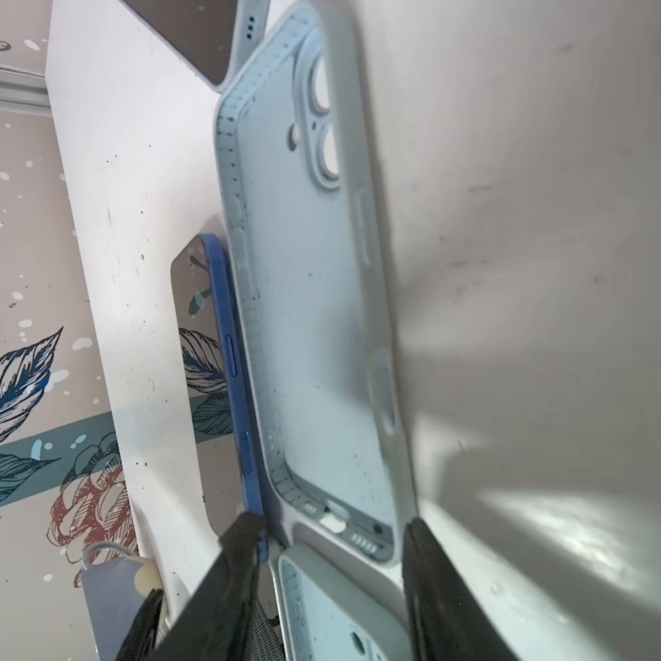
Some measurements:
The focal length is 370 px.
Input: In a vertically flipped version of this photo, is the bare phone at (227, 367) on the right or left?
Output: left
Input: Would lifting the bare phone at (227, 367) straight up in the picture leave it on the right side of the image?
Output: no
